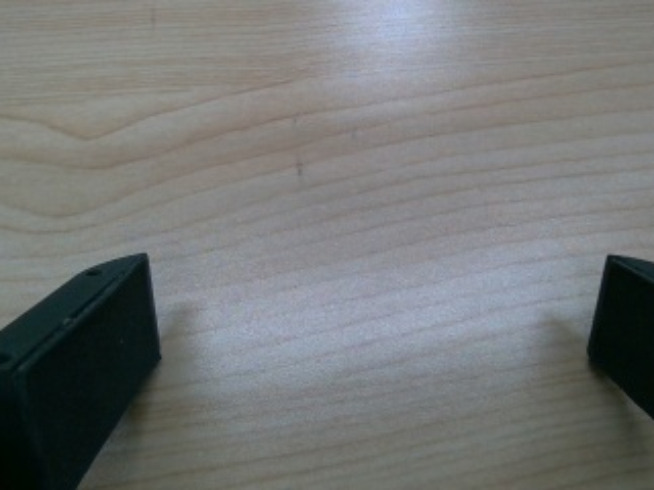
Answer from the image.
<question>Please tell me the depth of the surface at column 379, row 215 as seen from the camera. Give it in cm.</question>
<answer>Around 11.5cm</answer>
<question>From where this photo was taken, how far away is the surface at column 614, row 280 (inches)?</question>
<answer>Around 3.2in</answer>
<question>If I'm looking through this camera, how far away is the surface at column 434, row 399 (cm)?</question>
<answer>Around 9.6cm</answer>
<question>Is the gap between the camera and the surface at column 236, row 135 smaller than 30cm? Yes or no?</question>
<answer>Yes</answer>
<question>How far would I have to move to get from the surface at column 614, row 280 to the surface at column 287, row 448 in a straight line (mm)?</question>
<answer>Around 72mm</answer>
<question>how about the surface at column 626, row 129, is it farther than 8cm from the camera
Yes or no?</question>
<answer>Yes</answer>
